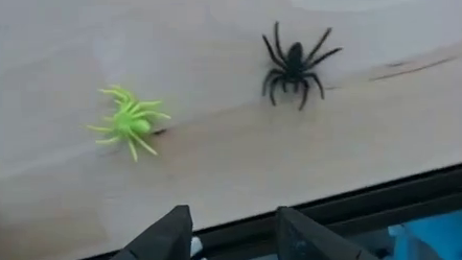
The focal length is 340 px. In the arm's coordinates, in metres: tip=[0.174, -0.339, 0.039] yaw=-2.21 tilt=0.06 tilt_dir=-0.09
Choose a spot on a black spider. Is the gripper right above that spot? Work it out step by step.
Black spider: pixel (294, 63)
Spot straight below the gripper: (231, 173)
Gap right in the picture: about 0.024 m
Gap up in the picture: about 0.049 m
Picture right, in the arm's axes = (cos(yaw), sin(yaw)) = (cos(-2.21), sin(-2.21)) = (-0.597, -0.803)
Picture up, in the arm's axes = (-sin(yaw), cos(yaw)) = (0.803, -0.597)
Move = gap right * picture right + gap up * picture up = 0.024 * (-0.597, -0.803) + 0.049 * (0.803, -0.597) = (0.025, -0.049) m
Target = tip + move = (0.174, -0.339) + (0.025, -0.049) = (0.199, -0.388) m
Distance to move = sqrt(0.025^2 + (-0.049)^2) = 0.055 m
Lined up (within 0.02 m)? 0.055 >= 0.02, so no
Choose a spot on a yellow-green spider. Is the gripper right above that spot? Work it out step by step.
Yellow-green spider: pixel (129, 123)
Spot straight below the gripper: (231, 173)
Gap right in the picture: about -0.047 m
Gap up in the picture: about 0.023 m
Picture right, in the arm's axes = (cos(yaw), sin(yaw)) = (cos(-2.21), sin(-2.21)) = (-0.597, -0.803)
Picture up, in the arm's axes = (-sin(yaw), cos(yaw)) = (0.803, -0.597)
Move = gap right * picture right + gap up * picture up = -0.047 * (-0.597, -0.803) + 0.023 * (0.803, -0.597) = (0.047, 0.024) m
Target = tip + move = (0.174, -0.339) + (0.047, 0.024) = (0.221, -0.315) m
Distance to move = sqrt(0.047^2 + 0.024^2) = 0.053 m
Lined up (within 0.02 m)? 0.053 >= 0.02, so no
